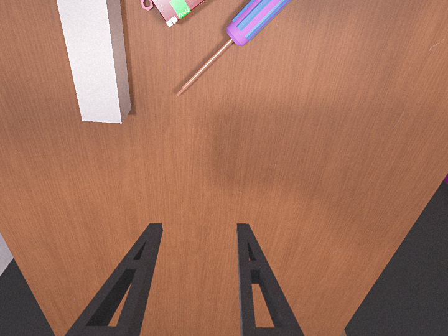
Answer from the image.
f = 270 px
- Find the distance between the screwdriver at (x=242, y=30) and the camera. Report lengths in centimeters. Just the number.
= 23.8
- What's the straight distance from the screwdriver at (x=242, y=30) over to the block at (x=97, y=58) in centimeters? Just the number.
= 12.8
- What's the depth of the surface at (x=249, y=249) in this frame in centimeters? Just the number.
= 9.7
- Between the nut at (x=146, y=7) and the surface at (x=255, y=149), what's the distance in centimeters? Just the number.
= 18.5
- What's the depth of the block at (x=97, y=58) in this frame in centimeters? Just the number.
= 23.3
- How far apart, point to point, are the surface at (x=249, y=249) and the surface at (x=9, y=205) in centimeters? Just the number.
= 40.6
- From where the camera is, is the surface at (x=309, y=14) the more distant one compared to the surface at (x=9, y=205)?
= no
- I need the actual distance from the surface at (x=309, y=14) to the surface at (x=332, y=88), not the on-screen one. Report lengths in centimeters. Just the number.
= 7.9
